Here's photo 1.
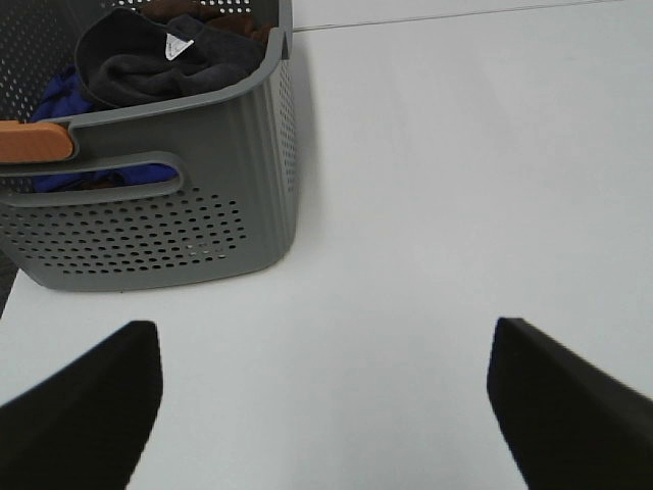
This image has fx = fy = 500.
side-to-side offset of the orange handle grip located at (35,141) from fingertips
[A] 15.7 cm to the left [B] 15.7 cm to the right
[A]

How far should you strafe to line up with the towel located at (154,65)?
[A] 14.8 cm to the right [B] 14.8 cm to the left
[B]

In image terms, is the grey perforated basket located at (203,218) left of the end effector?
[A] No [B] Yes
[B]

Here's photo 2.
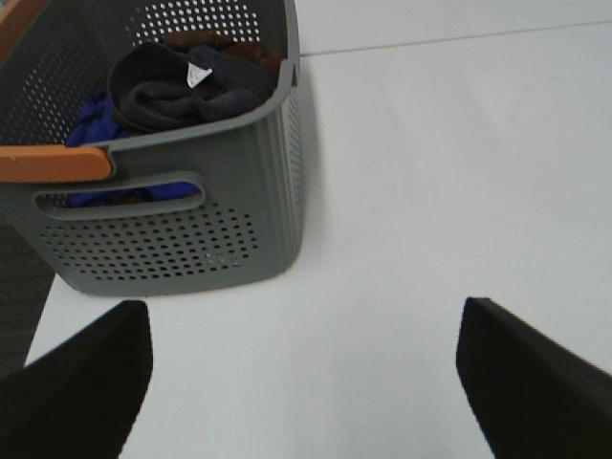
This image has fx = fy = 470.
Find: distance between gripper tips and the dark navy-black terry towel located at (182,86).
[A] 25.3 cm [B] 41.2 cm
[B]

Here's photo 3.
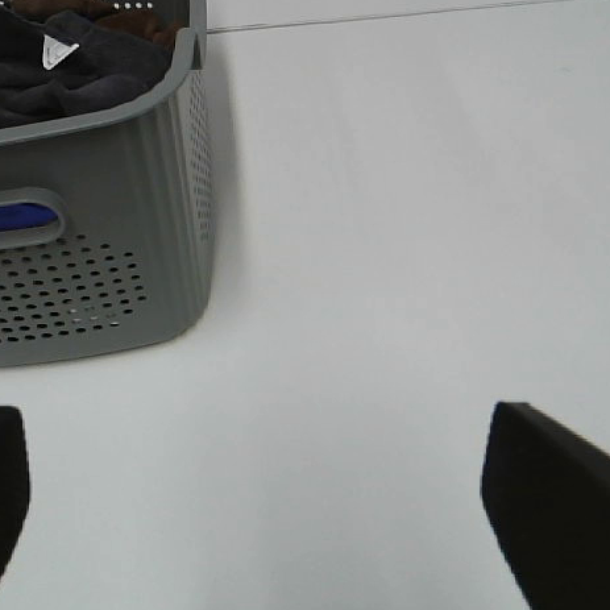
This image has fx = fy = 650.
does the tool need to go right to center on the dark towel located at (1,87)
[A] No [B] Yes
[A]

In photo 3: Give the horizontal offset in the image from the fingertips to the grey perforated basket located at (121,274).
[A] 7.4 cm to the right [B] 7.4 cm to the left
[B]

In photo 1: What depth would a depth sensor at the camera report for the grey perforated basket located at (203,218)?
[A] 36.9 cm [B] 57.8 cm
[A]

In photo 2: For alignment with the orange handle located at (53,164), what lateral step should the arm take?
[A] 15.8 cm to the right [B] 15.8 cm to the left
[B]

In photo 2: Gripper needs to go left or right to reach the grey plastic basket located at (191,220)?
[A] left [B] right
[A]

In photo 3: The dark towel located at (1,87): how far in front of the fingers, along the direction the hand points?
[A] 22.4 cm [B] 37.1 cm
[B]

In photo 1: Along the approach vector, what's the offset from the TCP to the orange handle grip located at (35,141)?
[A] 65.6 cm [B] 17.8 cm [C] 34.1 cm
[B]

